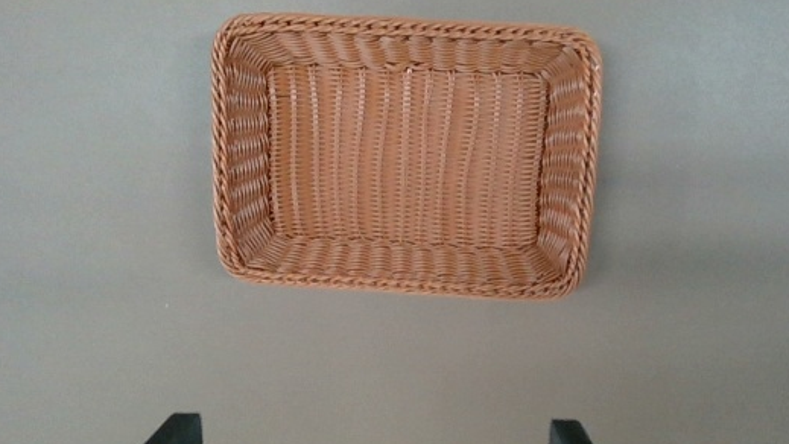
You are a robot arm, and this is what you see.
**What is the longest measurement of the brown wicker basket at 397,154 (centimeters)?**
Around 34.2 centimeters long.

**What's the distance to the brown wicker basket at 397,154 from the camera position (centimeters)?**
58.6 centimeters, roughly.

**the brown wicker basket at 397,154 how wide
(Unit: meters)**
Roughly 0.241 meters.

